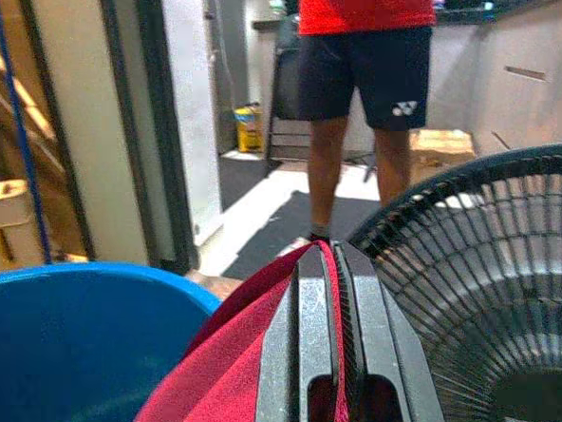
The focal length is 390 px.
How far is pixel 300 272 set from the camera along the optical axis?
0.090 m

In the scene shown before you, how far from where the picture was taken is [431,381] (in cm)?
6.9

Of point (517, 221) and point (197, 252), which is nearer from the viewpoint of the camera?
point (517, 221)

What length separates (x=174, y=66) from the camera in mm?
1010

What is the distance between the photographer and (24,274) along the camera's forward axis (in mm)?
295

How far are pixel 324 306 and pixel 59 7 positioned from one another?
42.54 inches

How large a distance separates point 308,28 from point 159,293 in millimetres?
878

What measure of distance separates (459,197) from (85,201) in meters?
1.109

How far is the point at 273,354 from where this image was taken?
0.073m

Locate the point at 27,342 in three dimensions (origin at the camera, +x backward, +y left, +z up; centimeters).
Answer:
(-30.6, 19.9, -10.3)

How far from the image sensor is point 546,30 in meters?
1.002

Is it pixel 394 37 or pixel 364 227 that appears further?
pixel 394 37

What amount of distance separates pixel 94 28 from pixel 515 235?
96.4 centimetres

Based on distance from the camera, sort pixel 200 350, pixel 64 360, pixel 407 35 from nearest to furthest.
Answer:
1. pixel 200 350
2. pixel 64 360
3. pixel 407 35

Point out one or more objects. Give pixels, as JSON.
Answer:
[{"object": "red garment", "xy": [236, 378]}]

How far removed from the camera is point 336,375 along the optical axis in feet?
0.228

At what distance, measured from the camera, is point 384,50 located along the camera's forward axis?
0.925 metres

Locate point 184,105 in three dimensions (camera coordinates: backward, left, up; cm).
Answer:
(-107.5, 27.1, 29.6)
